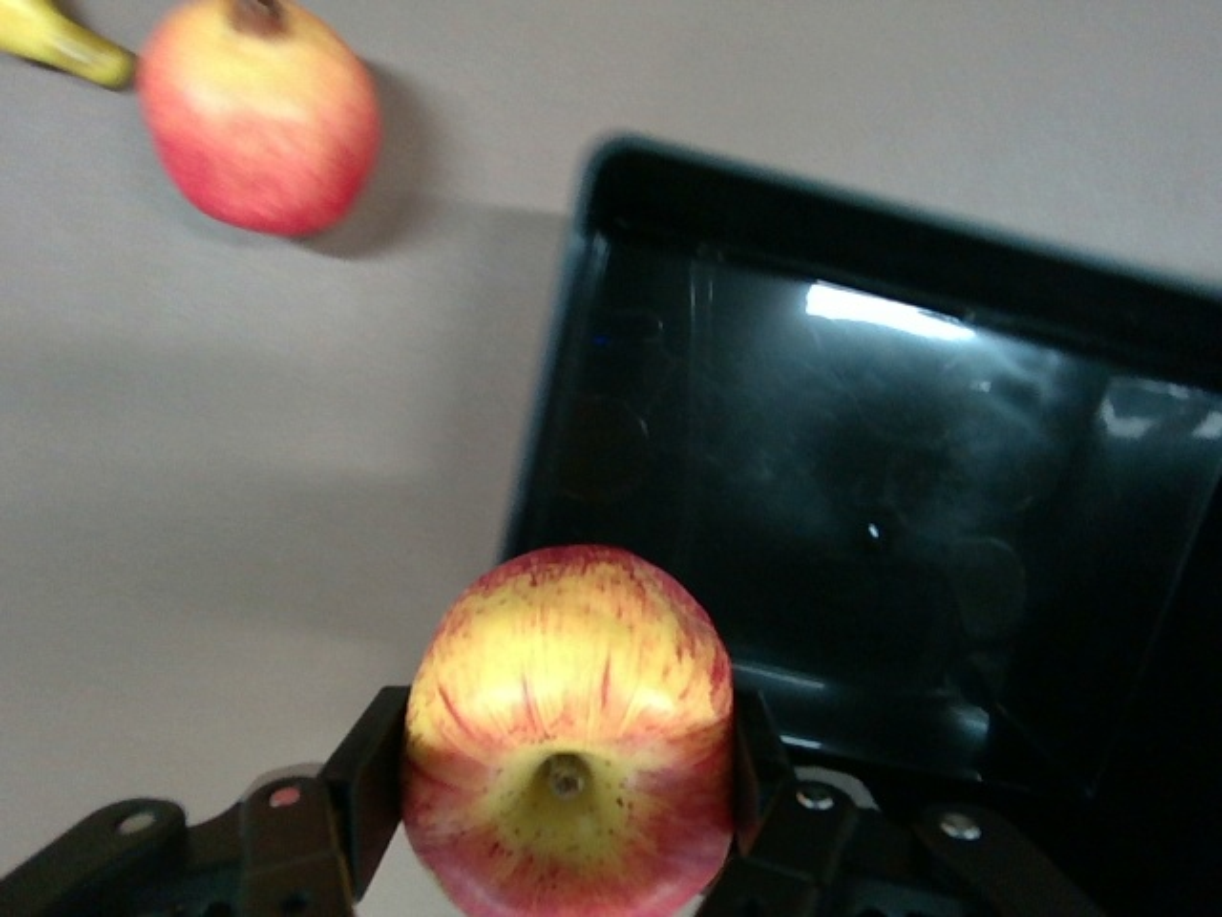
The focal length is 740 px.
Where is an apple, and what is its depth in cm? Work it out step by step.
Pixel: (569, 749)
Opposite edges: (405, 730), (730, 730)
Span in pixels = 730 − 405 = 325 px
Physical span ≈ 5.9 cm
Depth = focal length × physical span ÷ span in pixels = 740 × 5.9 ÷ 325 = 13.4 cm
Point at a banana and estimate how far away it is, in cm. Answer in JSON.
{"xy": [48, 46], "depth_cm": 28.2}
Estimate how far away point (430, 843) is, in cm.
13.3
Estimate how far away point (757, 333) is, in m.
0.323
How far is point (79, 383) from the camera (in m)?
0.323
